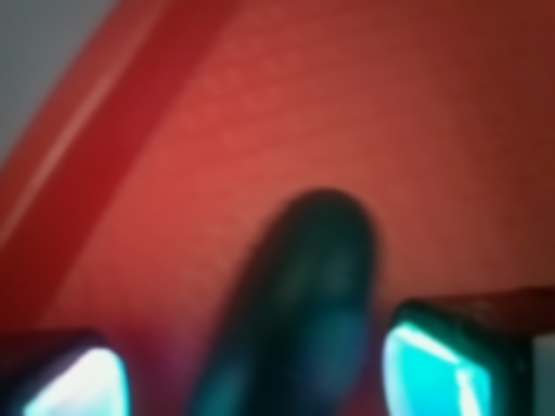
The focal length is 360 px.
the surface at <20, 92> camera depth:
4 in
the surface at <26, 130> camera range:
4 in
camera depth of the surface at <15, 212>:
3 in
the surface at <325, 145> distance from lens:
4 in
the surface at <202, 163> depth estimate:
4 in
